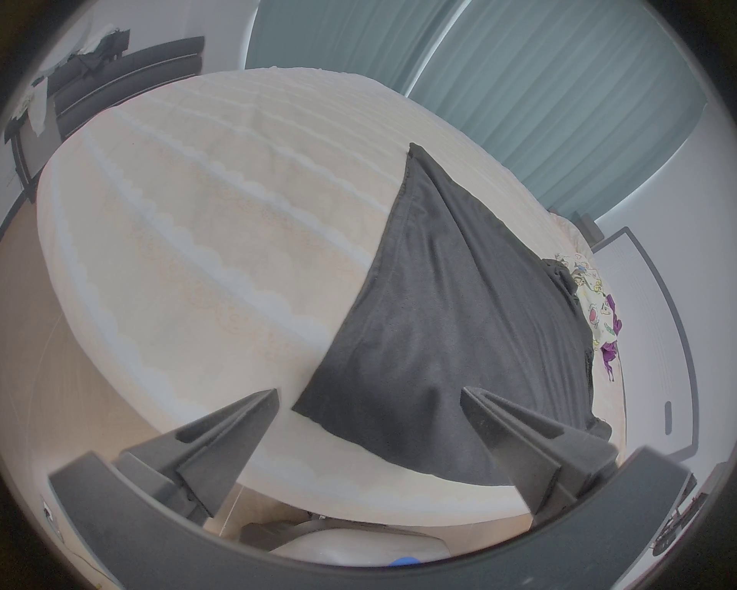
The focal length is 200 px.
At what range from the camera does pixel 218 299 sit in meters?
0.107

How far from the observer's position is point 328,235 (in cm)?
16.2

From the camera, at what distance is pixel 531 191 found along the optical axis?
1.199 metres

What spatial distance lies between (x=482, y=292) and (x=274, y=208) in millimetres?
225

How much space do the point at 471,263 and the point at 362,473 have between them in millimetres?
229

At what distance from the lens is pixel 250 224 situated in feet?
0.448

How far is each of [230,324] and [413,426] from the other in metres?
0.128

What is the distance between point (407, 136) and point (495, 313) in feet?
1.425

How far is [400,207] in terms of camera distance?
21.1cm

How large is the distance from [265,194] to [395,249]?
128 millimetres

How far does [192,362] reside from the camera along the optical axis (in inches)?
3.39

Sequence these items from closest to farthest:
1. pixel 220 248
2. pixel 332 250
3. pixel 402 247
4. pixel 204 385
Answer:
pixel 204 385, pixel 220 248, pixel 332 250, pixel 402 247

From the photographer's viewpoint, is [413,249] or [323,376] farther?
[413,249]

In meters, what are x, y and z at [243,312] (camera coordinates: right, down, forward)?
(-0.075, 0.010, 0.110)

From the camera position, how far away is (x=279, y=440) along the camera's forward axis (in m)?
0.088

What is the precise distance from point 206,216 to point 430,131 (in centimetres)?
69.8

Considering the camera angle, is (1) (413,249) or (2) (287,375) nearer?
(2) (287,375)

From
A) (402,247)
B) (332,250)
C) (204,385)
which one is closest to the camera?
(204,385)

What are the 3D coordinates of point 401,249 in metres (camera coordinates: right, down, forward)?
(0.032, -0.043, 0.183)

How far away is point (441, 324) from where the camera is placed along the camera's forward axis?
0.516 feet

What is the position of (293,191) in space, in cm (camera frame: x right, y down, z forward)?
(-6.9, -9.8, 17.0)

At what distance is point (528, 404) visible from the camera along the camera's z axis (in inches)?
6.31

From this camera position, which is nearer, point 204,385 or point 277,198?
point 204,385
